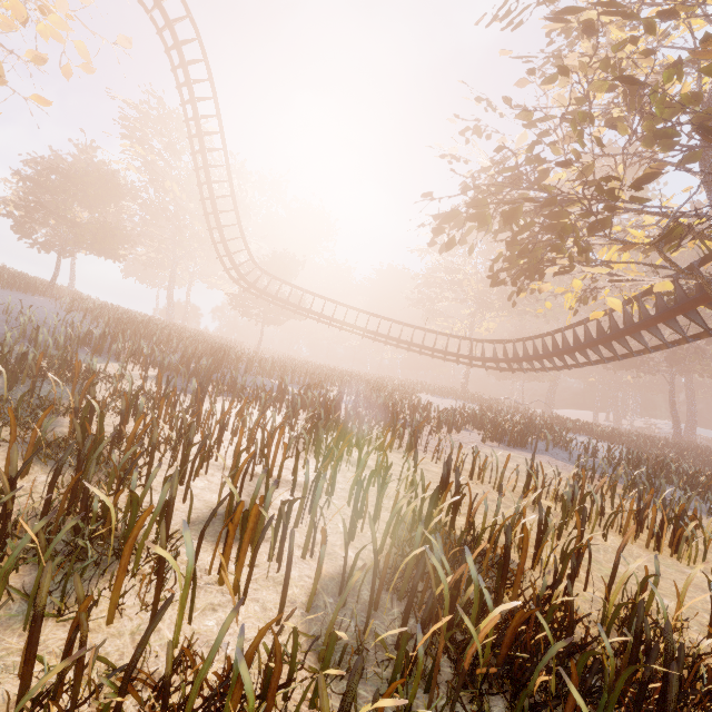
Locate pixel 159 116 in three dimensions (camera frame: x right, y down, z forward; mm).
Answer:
(-22252, -27169, 40344)

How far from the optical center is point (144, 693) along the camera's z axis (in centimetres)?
264

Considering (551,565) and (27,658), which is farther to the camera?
(551,565)

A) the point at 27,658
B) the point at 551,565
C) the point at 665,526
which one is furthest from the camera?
the point at 665,526

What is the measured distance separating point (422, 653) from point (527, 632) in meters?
1.53

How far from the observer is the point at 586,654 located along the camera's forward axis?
3.12 metres

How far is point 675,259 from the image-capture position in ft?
144

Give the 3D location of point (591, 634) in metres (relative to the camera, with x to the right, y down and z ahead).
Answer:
(2.97, 3.52, 4.49)

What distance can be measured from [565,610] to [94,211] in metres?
41.7

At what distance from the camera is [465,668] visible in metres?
2.96

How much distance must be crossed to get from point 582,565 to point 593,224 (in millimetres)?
7440

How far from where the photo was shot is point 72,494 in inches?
178

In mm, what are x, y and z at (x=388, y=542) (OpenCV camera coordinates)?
(520, 2953, 5641)

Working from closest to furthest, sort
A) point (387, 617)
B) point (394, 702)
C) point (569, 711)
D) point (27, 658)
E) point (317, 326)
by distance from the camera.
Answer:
1. point (394, 702)
2. point (27, 658)
3. point (569, 711)
4. point (387, 617)
5. point (317, 326)

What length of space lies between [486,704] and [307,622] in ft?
5.71

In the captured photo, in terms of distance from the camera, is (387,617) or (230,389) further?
(230,389)

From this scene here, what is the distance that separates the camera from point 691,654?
445 cm

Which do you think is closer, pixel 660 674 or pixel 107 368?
pixel 660 674

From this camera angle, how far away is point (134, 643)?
3016 mm

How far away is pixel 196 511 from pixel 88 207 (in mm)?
37780

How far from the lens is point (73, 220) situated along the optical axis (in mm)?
29453

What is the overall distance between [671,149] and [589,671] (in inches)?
472

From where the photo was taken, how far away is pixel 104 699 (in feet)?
8.27
